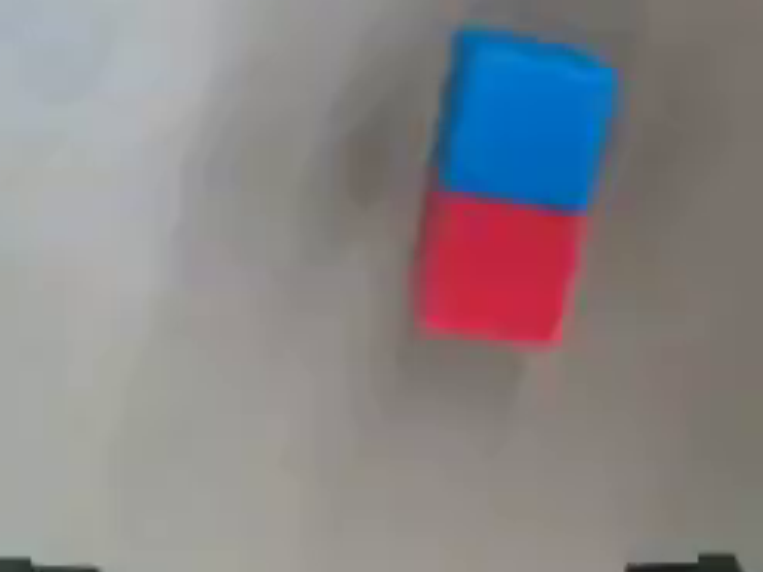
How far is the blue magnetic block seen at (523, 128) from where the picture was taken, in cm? Close to 26.9cm.
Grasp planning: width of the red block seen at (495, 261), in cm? roughly 3.5cm
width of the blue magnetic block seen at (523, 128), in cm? Just about 3.7cm.
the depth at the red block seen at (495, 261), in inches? Roughly 10.9in.
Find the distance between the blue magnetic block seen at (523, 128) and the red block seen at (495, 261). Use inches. I get 1.2in.
